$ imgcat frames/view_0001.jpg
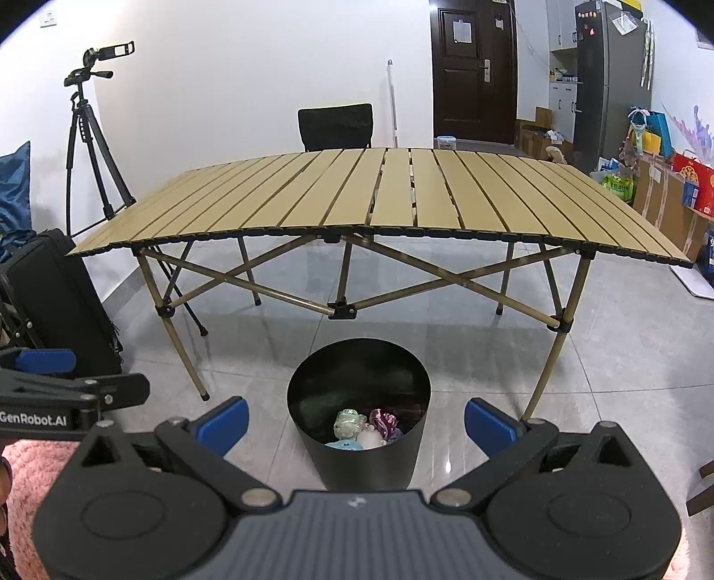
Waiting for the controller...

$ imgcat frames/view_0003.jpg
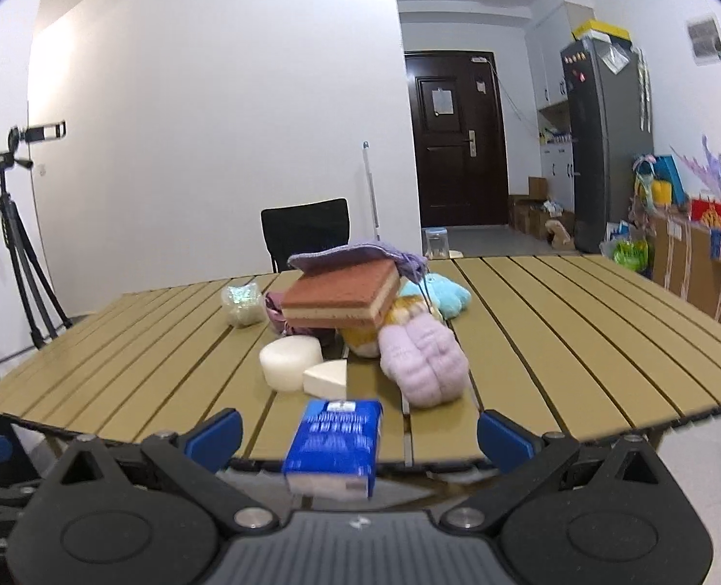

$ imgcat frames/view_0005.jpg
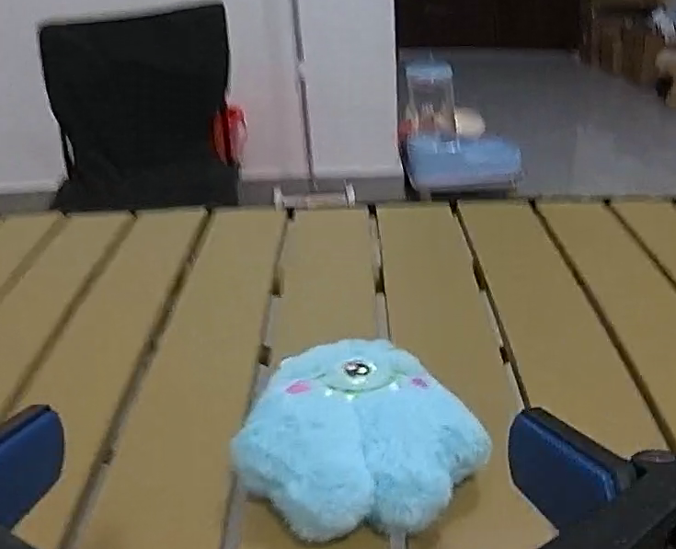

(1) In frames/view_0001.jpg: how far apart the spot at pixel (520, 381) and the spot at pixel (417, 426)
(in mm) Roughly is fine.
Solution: 501 millimetres
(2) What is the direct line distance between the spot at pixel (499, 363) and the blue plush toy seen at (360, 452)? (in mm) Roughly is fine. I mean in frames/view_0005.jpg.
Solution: 120 millimetres
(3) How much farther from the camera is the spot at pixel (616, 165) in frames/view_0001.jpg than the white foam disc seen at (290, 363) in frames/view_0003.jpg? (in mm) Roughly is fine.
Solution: 1459 millimetres
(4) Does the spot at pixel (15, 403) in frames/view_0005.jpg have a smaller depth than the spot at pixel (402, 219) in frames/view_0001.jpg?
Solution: Yes
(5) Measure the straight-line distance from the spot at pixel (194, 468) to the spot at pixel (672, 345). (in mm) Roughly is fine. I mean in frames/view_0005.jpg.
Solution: 240 millimetres
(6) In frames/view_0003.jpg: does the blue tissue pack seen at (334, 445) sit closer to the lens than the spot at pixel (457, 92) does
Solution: Yes
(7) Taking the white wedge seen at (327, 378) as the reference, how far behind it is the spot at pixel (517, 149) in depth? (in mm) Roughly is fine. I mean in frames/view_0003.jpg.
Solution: 3377 millimetres
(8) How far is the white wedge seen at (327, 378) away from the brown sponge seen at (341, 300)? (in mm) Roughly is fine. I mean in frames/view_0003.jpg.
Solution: 67 millimetres
